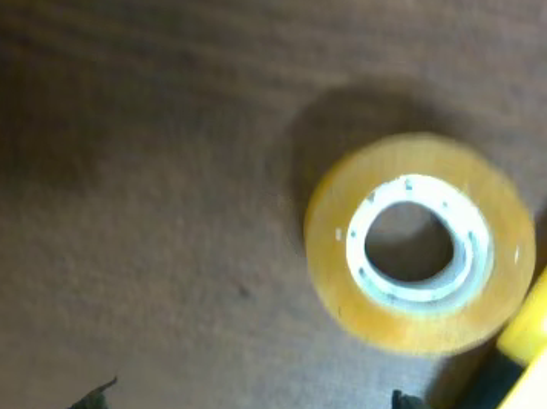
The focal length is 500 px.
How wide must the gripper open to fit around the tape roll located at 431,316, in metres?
0.056

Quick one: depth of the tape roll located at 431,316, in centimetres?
12.8

